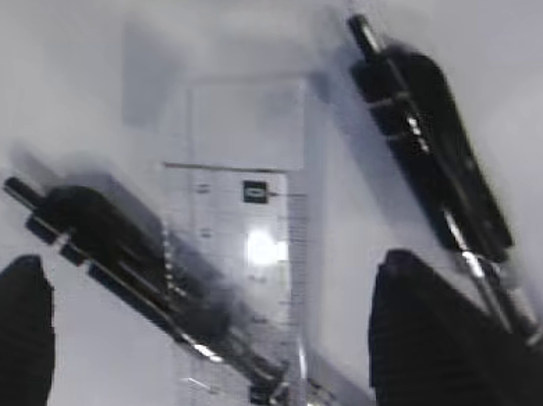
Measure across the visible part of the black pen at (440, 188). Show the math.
Real size: about 1.4 cm
Edge pixels: (419, 199), (480, 169)
Apparent size = sqrt((480 - 419)^2 + (199 - 169)^2) = 68 px
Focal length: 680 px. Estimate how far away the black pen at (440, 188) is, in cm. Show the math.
Depth = focal length * real size / apparent size = 680 * 1.4 / 68 = 14.0 cm
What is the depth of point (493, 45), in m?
0.138
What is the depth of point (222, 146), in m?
0.152
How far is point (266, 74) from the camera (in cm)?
14.6
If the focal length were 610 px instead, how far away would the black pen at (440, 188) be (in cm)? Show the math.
Depth = focal length * real size / apparent size = 610 * 1.4 / 68 = 12.6 cm
